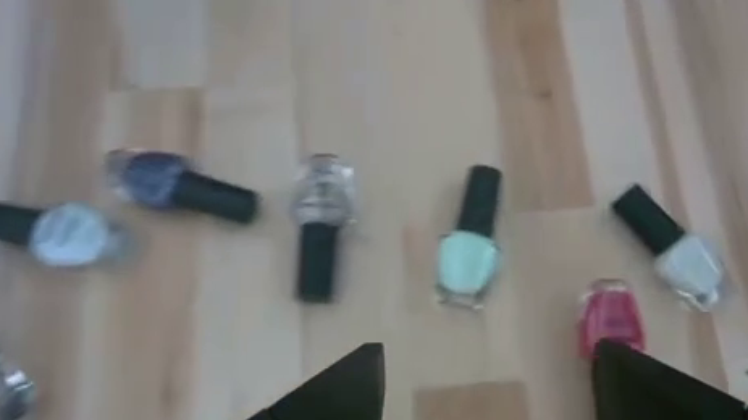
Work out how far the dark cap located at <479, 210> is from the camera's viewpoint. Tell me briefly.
The dark cap located at <479, 210> appears at a camera distance of 225 millimetres.
